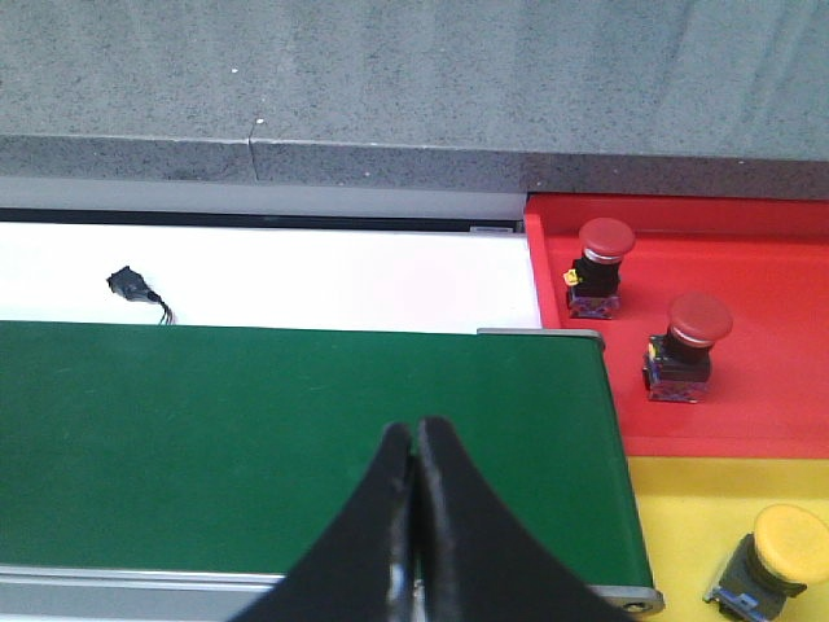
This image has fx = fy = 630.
**Question:** My fingers vs the yellow button at (790, 537): how far apart, left to right? Use a full sentence.
**Answer:** To be in line with the yellow button at (790, 537), the fingertips should slide 0.175 m to the right.

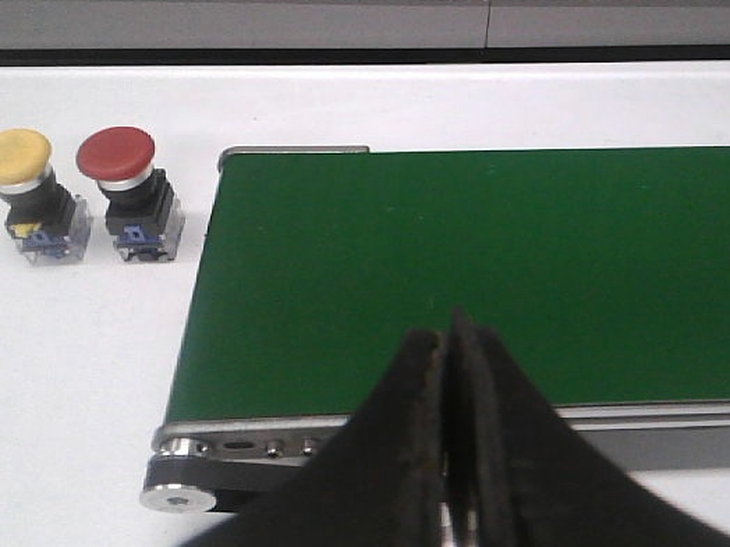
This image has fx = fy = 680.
**Question:** My fingers vs the yellow button at (25, 149): how far apart, left to right? Use a full sentence.
**Answer:** To be in line with the yellow button at (25, 149), the fingertips should slide 0.210 m to the left.

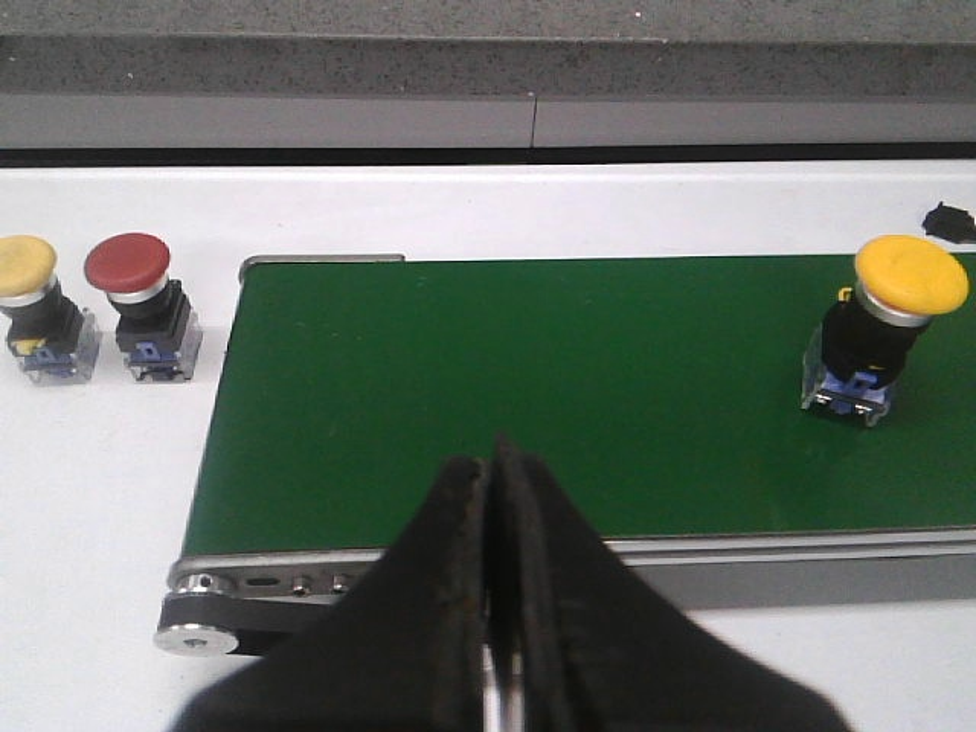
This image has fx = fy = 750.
**Question:** My fingers vs the red button at (127, 263): how far apart, left to right? Use a full sentence.
**Answer:** To be in line with the red button at (127, 263), the fingertips should slide 0.164 m to the left.

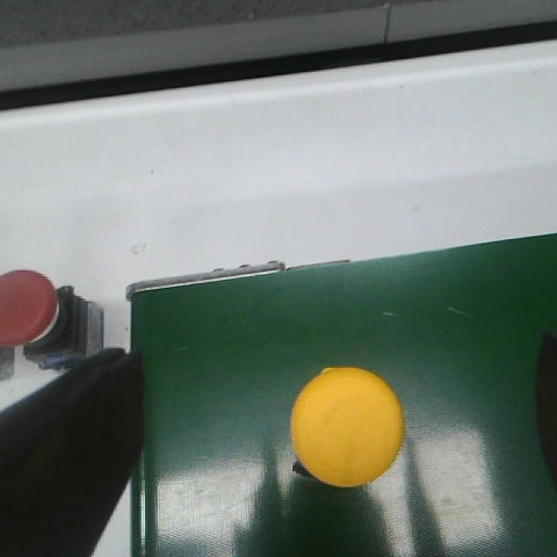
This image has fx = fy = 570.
**Question:** My fingers vs the red button at (16, 308): how far apart, left to right? Use a full sentence.
**Answer:** To be in line with the red button at (16, 308), the fingertips should slide 0.152 m to the left.

